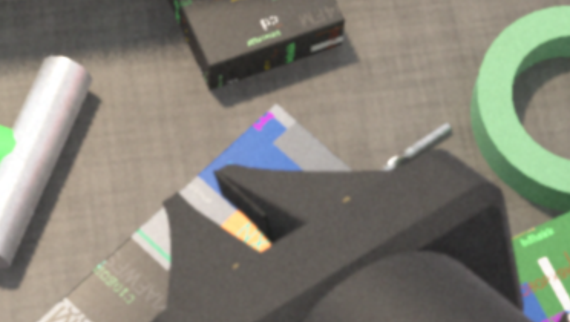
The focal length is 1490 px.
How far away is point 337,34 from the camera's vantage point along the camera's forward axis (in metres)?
0.806

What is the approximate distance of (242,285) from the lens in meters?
0.360

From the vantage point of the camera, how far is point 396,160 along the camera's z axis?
0.787m

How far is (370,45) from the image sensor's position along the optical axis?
82.1cm

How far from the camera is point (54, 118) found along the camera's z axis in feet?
2.513

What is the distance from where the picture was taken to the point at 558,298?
2.274ft

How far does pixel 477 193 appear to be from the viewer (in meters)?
0.368

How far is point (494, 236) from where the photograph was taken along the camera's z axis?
1.227ft

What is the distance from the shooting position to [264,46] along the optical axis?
78.5cm
